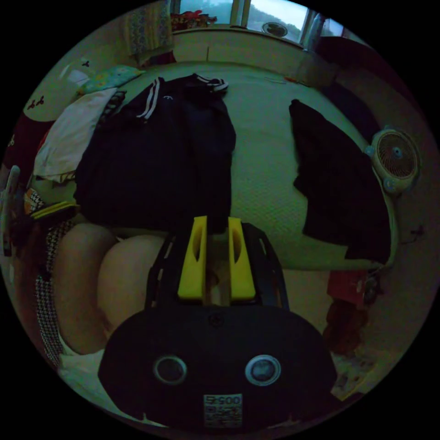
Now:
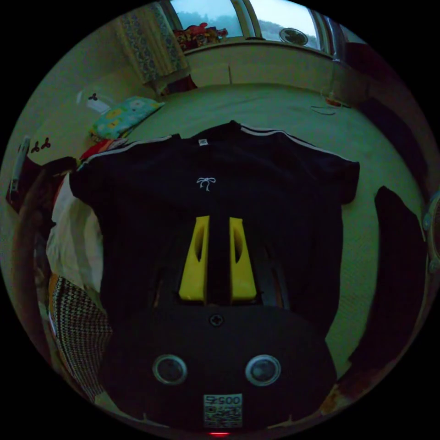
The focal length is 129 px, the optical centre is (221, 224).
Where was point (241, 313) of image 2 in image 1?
on the gripper
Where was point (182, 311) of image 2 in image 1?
on the gripper
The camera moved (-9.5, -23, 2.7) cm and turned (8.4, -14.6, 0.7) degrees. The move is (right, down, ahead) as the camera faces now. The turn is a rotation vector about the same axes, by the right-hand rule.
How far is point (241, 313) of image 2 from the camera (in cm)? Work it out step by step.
Same point in image 1: it moves with the camera, so can't triangulate
Estimated depth ≈ 4.8 cm
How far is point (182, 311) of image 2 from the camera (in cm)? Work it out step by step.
Same point in image 1: it moves with the camera, so can't triangulate
Estimated depth ≈ 4.8 cm
